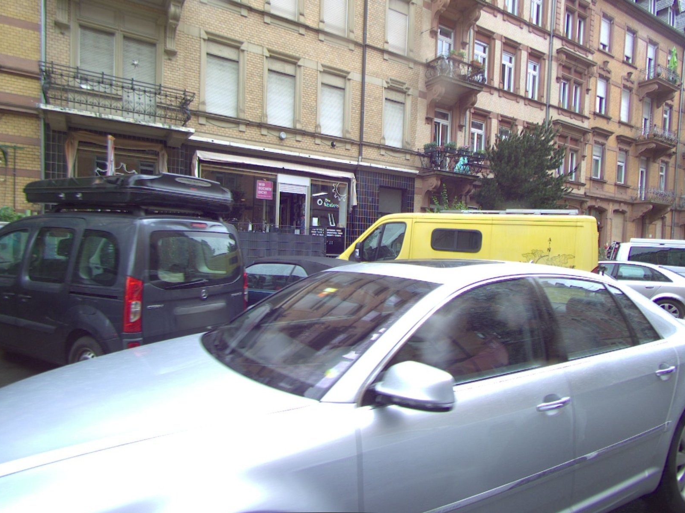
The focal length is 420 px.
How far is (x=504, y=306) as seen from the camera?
7.50 ft

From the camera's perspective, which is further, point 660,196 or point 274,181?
point 660,196

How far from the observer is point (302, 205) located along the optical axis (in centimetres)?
1542

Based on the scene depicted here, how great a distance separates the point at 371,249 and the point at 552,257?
9.56 feet

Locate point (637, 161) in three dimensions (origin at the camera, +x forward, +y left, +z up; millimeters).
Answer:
(28689, -19474, 6046)

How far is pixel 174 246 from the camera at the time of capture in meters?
4.17

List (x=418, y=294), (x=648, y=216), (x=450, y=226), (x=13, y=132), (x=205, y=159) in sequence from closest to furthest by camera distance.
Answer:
(x=418, y=294) < (x=450, y=226) < (x=13, y=132) < (x=205, y=159) < (x=648, y=216)

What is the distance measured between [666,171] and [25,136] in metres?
36.8

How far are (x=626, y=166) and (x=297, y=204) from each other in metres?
23.2

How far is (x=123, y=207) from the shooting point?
394cm

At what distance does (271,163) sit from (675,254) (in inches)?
531

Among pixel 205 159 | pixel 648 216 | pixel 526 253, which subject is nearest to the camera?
pixel 526 253

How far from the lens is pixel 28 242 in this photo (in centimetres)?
430

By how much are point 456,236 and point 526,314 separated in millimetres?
5039

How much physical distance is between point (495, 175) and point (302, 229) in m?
8.42

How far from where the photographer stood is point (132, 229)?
12.3ft

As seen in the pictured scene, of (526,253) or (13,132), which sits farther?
(13,132)

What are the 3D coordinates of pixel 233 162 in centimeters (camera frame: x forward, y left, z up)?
(1388, 361, 300)

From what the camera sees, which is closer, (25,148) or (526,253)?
(526,253)

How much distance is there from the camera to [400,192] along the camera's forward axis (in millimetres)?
17964

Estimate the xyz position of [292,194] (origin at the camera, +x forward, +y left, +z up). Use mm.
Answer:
(16357, 1953, 2319)

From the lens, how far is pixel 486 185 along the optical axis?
16.5m

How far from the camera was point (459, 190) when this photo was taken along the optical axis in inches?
746
